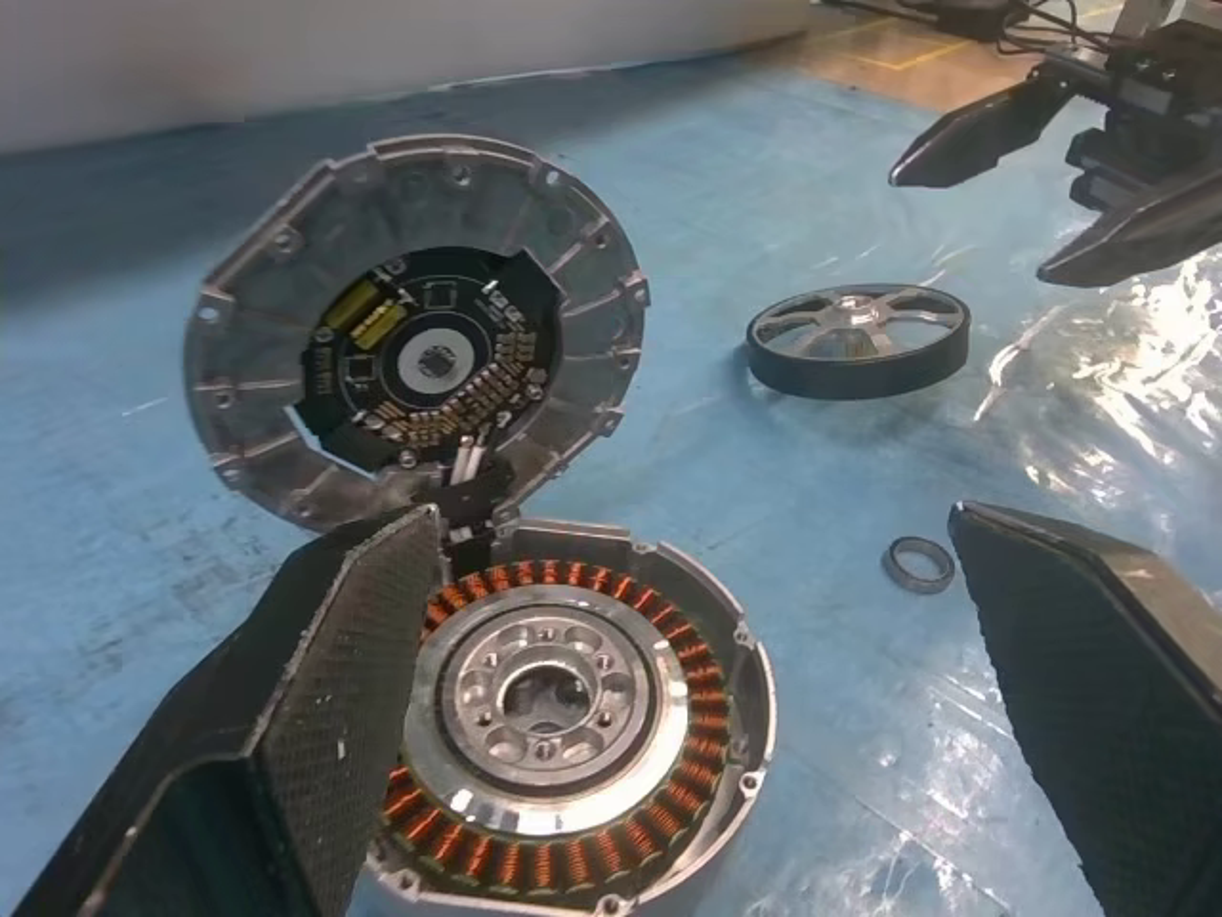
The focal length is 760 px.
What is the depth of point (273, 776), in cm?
6.0
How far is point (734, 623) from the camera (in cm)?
16.9
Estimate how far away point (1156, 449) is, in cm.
30.5
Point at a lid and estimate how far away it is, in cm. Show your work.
Pixel: (434, 304)
Edge pixels: (186, 354), (647, 299)
Apparent size = √((647 − 186)² + (354 − 299)²) = 464 px
Physical size ≈ 8.4 cm
Distance from the camera = focal length × physical size / apparent size = 760 × 8.4 / 464 = 13.8 cm
